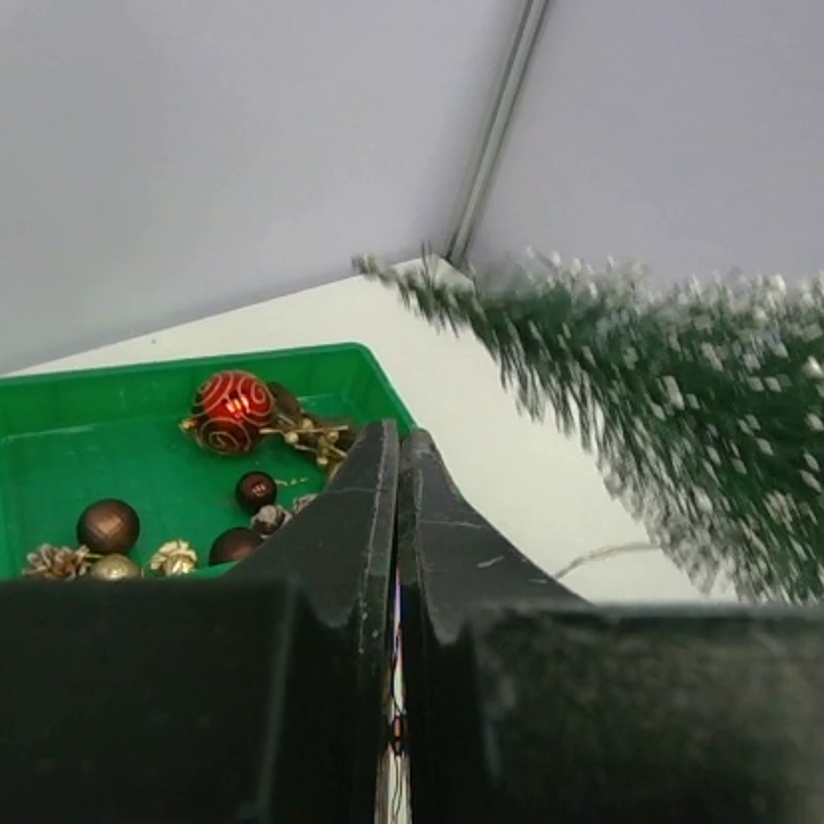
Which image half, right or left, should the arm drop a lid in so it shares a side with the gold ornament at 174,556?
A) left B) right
A)
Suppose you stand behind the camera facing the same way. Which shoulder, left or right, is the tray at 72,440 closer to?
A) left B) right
A)
